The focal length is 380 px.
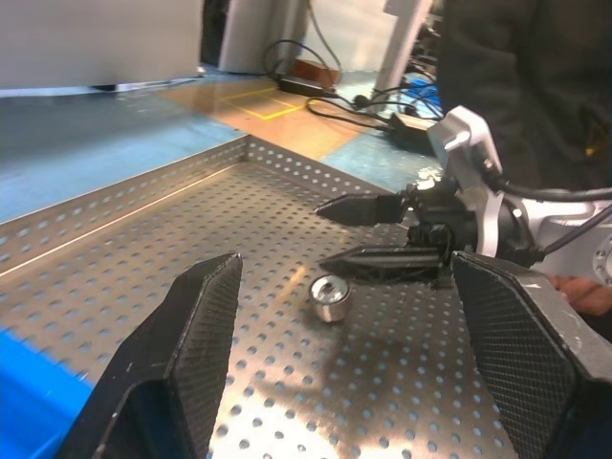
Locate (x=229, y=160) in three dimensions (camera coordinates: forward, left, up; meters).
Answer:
(0.510, 0.106, 0.094)

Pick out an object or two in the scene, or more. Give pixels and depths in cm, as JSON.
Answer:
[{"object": "roller", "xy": [329, 297], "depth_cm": 30.3}]

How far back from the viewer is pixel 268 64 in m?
1.030

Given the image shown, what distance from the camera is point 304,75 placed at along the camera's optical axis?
105.8 cm

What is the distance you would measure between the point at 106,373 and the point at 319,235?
0.356m

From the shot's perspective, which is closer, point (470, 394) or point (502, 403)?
point (502, 403)

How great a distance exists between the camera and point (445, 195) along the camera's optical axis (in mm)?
275

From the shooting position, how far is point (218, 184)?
464 mm

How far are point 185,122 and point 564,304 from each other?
0.621 m

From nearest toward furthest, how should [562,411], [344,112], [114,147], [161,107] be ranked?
1. [562,411]
2. [114,147]
3. [161,107]
4. [344,112]

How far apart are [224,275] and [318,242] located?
31.2 cm

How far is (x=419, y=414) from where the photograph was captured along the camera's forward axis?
0.823 feet

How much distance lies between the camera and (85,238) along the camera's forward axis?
31.9 cm

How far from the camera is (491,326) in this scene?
0.085 meters

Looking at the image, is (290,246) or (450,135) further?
(290,246)

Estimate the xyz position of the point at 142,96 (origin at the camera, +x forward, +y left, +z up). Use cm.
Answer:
(66.6, 29.6, 23.9)

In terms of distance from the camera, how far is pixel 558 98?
1.675ft

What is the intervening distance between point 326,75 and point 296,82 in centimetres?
11.8
